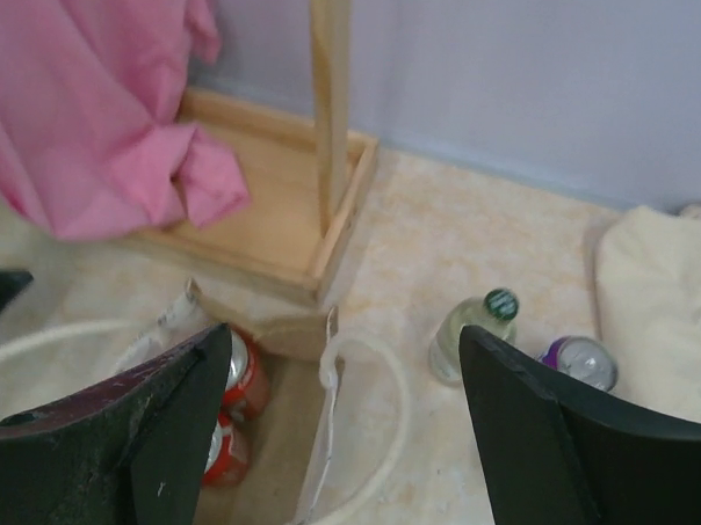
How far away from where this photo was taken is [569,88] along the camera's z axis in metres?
0.54

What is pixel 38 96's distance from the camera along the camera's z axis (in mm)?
425

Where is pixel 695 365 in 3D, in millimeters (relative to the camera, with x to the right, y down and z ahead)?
(360, 108, 462)

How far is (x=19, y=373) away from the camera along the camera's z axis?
1.575 ft

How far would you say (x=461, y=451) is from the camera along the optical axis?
0.46 meters

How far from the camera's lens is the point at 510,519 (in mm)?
100

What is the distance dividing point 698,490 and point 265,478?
446 millimetres

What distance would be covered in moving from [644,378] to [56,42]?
663mm

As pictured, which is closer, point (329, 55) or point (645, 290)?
point (329, 55)

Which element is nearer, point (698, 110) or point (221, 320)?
point (221, 320)

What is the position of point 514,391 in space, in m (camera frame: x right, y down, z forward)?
(0.036, 0.028, 0.097)

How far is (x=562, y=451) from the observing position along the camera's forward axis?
0.07 m

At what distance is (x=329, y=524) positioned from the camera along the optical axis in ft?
0.83

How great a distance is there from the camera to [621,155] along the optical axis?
1.929 ft

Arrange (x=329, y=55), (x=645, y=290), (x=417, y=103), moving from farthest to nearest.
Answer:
(x=417, y=103) > (x=645, y=290) > (x=329, y=55)

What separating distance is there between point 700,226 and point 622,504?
59.5 centimetres

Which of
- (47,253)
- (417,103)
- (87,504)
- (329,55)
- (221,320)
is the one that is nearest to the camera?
(87,504)

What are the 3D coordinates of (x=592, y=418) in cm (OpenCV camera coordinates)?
(3.9, 2.5, 7.2)

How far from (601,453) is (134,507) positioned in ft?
0.27

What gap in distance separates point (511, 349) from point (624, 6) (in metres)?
0.49

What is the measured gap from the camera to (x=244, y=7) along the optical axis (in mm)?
576

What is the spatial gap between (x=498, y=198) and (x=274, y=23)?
372 mm

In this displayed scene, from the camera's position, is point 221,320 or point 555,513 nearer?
point 555,513
